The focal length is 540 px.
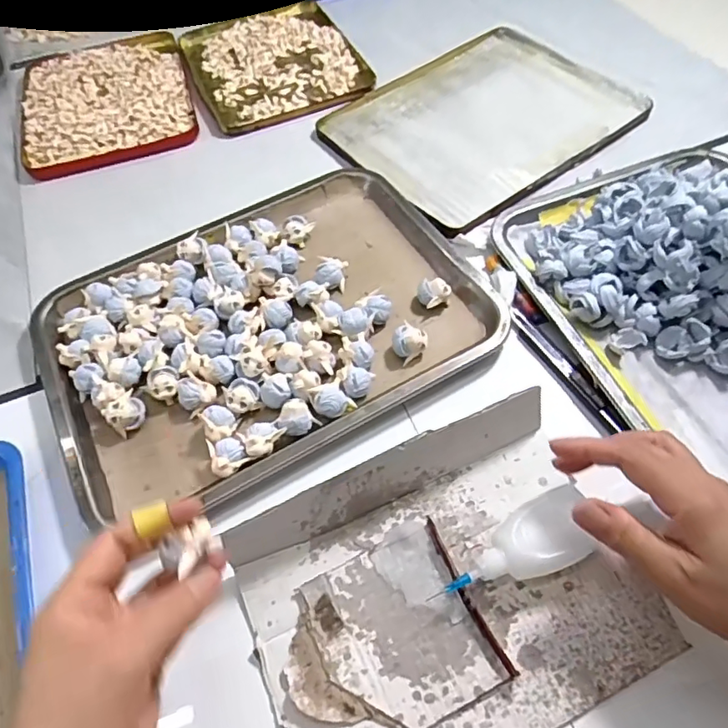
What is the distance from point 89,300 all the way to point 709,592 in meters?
0.47

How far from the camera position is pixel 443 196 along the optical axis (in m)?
0.53

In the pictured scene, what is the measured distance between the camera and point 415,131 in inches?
22.73

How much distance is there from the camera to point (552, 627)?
1.058ft

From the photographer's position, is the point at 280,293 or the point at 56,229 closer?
the point at 280,293

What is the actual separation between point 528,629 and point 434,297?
0.25 meters

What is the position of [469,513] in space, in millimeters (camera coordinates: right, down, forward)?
(71, 101, 361)

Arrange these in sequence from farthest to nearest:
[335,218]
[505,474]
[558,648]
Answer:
1. [335,218]
2. [505,474]
3. [558,648]

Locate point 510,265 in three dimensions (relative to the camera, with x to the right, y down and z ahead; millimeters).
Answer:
(124, -83, 456)

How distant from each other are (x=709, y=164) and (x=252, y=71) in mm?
510

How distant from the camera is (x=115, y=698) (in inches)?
7.98

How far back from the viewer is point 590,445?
1.008 ft

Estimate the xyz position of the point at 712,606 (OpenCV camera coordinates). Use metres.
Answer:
(0.167, 0.116, 0.258)

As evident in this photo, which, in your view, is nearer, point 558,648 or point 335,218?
point 558,648

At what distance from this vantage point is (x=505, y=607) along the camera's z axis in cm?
33.0

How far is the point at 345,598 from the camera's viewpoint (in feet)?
1.09

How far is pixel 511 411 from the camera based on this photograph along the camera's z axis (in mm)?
369

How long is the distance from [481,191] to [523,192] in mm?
40

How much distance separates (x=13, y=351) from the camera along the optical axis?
0.46 metres

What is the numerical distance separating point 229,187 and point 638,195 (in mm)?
395

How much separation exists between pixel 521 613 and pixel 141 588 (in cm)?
21.9

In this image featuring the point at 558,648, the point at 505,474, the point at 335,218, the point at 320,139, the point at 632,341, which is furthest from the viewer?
the point at 320,139

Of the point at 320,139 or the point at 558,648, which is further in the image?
the point at 320,139
